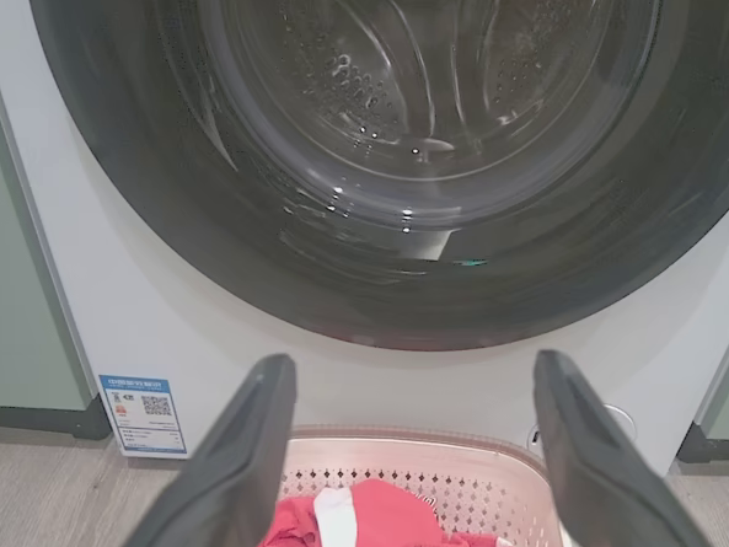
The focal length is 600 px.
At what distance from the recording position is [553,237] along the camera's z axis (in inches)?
18.11

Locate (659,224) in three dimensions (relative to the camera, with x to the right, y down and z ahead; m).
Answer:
(0.221, -0.038, 0.436)

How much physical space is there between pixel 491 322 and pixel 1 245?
43.2cm

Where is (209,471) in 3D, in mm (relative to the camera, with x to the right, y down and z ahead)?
(-21, 27, 81)

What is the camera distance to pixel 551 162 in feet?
1.556

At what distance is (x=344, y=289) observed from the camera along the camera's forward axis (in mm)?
498

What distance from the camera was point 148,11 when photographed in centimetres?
42.4

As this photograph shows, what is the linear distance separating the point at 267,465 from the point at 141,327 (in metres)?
0.534

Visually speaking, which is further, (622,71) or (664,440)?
(664,440)

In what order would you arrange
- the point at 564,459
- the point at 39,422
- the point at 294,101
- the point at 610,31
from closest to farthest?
the point at 564,459, the point at 610,31, the point at 294,101, the point at 39,422

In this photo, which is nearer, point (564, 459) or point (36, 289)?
point (564, 459)

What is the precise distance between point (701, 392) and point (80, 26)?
1.991 ft

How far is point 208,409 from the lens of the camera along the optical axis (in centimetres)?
63.5

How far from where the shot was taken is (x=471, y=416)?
609 millimetres

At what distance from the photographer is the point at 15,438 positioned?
0.767m

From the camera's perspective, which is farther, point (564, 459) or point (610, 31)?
point (610, 31)

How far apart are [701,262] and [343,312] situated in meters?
0.309

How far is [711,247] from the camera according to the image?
1.591 feet

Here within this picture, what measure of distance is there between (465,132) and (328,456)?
1.031ft

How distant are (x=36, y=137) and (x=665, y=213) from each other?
0.478 metres

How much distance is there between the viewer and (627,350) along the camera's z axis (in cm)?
54.9

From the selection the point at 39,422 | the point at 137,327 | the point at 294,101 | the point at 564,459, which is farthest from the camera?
the point at 39,422

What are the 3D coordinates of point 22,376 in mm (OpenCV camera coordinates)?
(-351, 108, 650)
